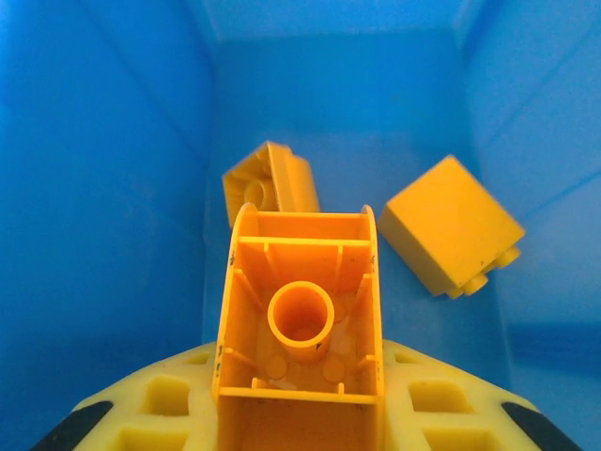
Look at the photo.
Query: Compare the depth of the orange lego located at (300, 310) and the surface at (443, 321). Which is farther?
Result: the surface at (443, 321)
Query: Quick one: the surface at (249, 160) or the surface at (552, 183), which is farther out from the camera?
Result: the surface at (249, 160)
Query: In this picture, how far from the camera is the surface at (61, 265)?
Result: 7.7 centimeters
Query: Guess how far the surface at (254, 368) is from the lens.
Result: 7.5 centimeters
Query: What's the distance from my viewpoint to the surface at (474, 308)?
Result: 15.1 centimeters
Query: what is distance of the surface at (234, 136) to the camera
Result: 18.0 centimeters
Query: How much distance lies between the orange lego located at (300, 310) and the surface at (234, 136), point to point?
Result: 11.6 centimeters
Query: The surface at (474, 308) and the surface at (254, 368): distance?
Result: 11.1 centimeters
